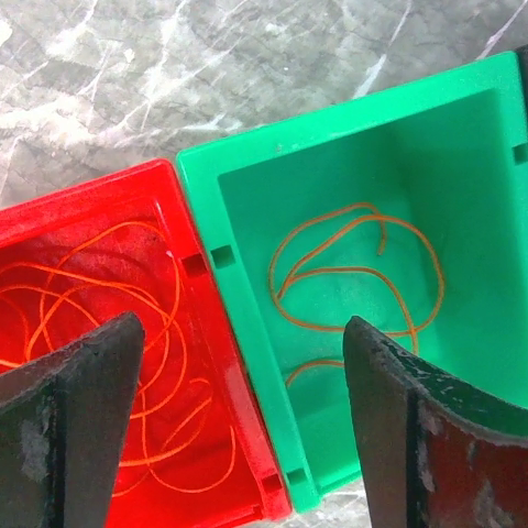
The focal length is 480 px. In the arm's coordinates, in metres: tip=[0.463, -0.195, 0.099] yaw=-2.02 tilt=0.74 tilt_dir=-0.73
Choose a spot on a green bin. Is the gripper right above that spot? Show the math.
Green bin: pixel (418, 149)
Going straight down, the gripper lands at: (235, 315)
Offset right in the picture ~ 0.095 m
Offset up in the picture ~ 0.058 m
Picture right, in the arm's axes = (cos(yaw), sin(yaw)) = (cos(-2.02), sin(-2.02)) = (-0.434, -0.901)
Picture up, in the arm's axes = (-sin(yaw), cos(yaw)) = (0.901, -0.434)
Move = offset right * picture right + offset up * picture up = 0.095 * (-0.434, -0.901) + 0.058 * (0.901, -0.434) = (0.011, -0.111) m
Target = tip + move = (0.463, -0.195) + (0.011, -0.111) = (0.474, -0.306) m
Length of the move = sqrt(0.011**2 + (-0.111)**2) = 0.112 m
Lined up (within 0.02 m)? 0.112 >= 0.02, so no
